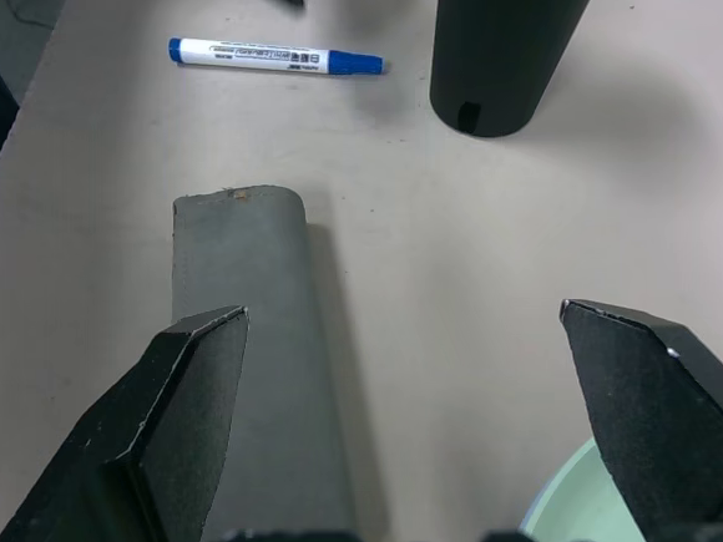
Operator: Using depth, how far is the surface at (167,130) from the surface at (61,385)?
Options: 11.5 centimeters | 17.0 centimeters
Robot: 11.5 centimeters
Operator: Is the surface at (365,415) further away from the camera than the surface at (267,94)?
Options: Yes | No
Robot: No
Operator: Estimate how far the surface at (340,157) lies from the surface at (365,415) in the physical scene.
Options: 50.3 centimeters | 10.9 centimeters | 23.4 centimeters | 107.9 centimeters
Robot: 10.9 centimeters
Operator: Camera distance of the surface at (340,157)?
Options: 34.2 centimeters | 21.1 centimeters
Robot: 21.1 centimeters
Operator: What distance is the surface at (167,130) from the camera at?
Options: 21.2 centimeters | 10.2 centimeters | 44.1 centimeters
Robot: 21.2 centimeters
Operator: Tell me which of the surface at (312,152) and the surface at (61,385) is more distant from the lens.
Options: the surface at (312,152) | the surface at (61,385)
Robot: the surface at (312,152)
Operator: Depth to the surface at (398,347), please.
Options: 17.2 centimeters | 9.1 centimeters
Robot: 17.2 centimeters
